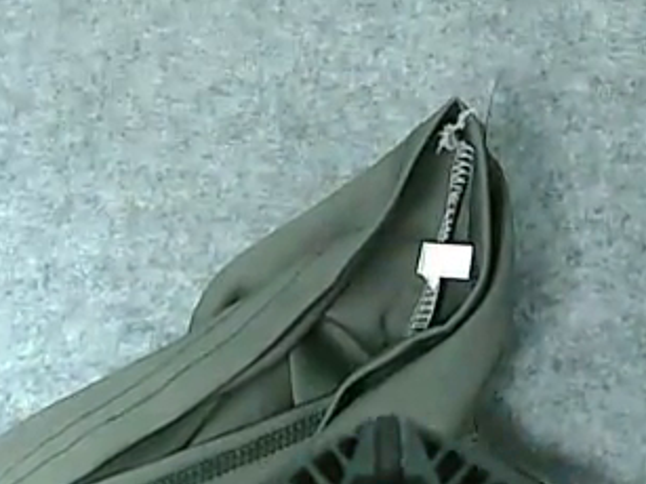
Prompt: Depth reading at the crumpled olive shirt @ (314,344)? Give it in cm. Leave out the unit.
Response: 30.8

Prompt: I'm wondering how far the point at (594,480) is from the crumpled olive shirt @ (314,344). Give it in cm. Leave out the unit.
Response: 10.2

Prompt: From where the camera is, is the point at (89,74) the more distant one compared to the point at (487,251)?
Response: Yep

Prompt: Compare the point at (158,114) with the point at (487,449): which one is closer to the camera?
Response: point at (487,449)

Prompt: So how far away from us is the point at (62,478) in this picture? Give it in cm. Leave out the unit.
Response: 31.5

